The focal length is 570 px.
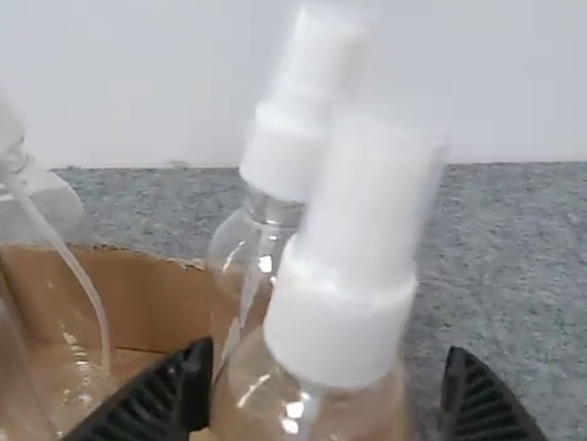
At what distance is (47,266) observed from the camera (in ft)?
0.663

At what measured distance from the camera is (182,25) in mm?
300

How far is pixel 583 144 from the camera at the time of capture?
1.168ft

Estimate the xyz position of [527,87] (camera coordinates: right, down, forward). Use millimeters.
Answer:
(134, -76, 333)

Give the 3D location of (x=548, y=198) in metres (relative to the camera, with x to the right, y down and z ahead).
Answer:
(0.142, -0.012, 0.320)

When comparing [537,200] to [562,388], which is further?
[537,200]

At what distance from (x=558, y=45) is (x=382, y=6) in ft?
0.334

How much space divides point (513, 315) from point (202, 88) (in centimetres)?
19.9

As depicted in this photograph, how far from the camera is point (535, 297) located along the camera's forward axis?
0.258 metres

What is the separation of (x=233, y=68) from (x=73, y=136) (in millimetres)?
101

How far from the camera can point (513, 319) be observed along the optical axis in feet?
0.808

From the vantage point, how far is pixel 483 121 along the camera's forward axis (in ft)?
1.127

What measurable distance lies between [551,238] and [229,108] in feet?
0.609

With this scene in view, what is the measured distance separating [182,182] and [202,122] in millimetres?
37

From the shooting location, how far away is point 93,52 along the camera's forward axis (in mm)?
304

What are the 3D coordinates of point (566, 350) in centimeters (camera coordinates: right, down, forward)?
(11.1, 5.3, 23.3)

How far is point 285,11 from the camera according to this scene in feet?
0.988

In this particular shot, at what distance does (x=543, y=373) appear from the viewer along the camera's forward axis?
22.3cm

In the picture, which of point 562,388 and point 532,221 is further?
point 532,221

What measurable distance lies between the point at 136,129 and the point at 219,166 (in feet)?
0.173
